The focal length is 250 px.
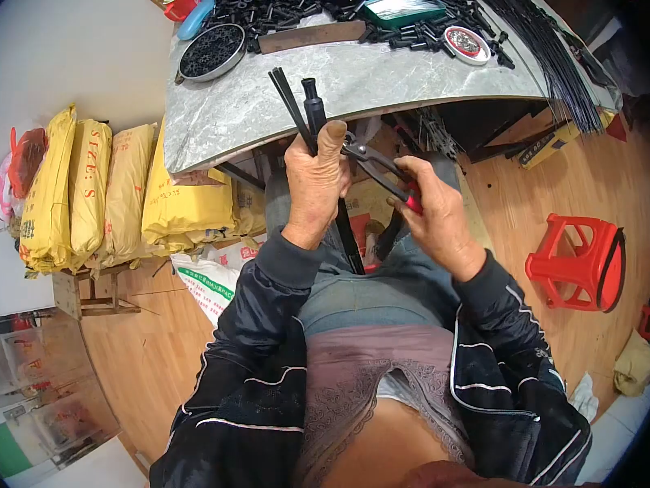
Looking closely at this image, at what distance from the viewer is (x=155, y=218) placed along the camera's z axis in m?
0.83

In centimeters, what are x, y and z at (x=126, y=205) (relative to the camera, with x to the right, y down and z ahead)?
(-81.3, -16.0, 78.0)

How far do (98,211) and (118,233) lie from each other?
13.3 centimetres

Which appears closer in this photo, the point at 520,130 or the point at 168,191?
the point at 168,191

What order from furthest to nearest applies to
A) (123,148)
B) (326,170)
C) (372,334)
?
1. (123,148)
2. (372,334)
3. (326,170)

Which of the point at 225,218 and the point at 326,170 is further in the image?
the point at 225,218

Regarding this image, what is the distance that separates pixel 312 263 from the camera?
276 millimetres

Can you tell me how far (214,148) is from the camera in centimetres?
34.1

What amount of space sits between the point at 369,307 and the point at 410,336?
9.9cm

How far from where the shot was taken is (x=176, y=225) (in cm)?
85.1

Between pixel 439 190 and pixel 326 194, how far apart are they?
120mm

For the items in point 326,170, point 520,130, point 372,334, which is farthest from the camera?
point 520,130

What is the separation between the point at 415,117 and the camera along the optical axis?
103.9cm

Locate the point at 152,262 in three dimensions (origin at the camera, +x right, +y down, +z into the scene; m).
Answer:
(-1.051, 0.117, 1.267)

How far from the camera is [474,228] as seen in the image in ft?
3.41

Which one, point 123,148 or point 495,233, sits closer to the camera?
point 123,148

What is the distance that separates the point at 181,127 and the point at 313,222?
1.035ft

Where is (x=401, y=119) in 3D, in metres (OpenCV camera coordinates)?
(0.375, -0.590, 1.055)

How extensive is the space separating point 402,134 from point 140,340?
6.819 feet

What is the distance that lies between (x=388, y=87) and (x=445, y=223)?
0.733 feet

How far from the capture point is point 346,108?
318 millimetres

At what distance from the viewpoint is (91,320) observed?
1.52 meters

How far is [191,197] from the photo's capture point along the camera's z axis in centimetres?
80.4
